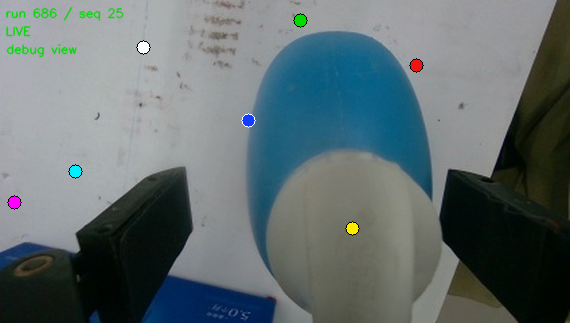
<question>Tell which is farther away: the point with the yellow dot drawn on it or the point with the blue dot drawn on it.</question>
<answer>I'd go with the point with the blue dot drawn on it.</answer>
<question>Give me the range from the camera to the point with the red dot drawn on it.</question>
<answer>Around 22.3 centimeters.</answer>
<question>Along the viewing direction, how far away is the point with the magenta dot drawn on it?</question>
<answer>27.0 centimeters.</answer>
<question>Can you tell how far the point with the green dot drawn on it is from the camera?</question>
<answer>About 22.4 centimeters.</answer>
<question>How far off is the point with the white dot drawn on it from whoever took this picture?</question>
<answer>About 23.6 centimeters from the camera.</answer>
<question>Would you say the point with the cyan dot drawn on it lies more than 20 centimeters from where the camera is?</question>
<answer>yes</answer>
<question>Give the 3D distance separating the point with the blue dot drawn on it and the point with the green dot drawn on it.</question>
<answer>About 8.7 centimeters.</answer>
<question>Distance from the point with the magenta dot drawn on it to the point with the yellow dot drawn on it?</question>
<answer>It's about 34.6 centimeters.</answer>
